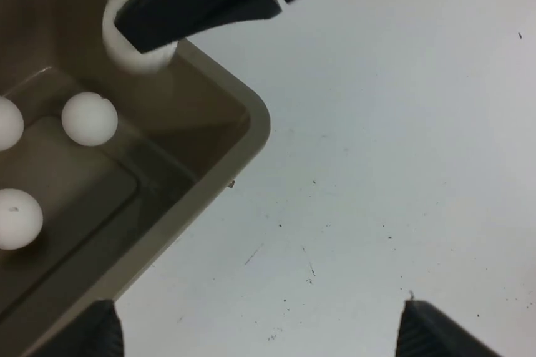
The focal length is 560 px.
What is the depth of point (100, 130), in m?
0.423
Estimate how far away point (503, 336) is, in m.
0.432
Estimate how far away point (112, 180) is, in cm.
43.5
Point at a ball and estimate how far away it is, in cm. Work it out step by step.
Pixel: (9, 219)
Opposite edges: (9, 188), (9, 249)
Apparent size = 249 − 188 = 61 px
True size ≈ 4.0 cm
Depth = focal length × true size / apparent size = 560 × 4.0 / 61 = 36.7 cm
